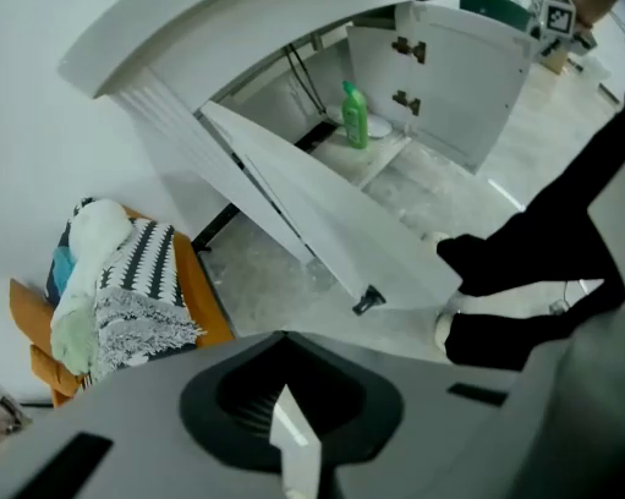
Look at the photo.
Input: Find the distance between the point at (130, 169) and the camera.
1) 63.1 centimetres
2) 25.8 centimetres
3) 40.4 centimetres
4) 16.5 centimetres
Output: 3
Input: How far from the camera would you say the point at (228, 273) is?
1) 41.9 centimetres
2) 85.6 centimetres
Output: 2
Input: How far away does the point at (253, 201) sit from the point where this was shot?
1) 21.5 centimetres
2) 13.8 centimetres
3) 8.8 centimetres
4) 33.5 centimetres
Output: 4
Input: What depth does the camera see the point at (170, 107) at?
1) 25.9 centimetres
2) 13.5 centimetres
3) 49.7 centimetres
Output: 2
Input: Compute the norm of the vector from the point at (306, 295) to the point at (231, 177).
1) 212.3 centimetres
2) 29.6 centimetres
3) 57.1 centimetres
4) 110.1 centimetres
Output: 3
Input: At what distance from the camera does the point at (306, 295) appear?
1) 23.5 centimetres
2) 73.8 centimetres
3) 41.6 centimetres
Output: 2
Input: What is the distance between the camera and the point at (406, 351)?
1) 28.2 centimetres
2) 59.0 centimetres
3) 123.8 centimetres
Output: 2
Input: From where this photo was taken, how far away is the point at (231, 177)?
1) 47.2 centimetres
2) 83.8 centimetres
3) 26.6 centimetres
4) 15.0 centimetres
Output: 3
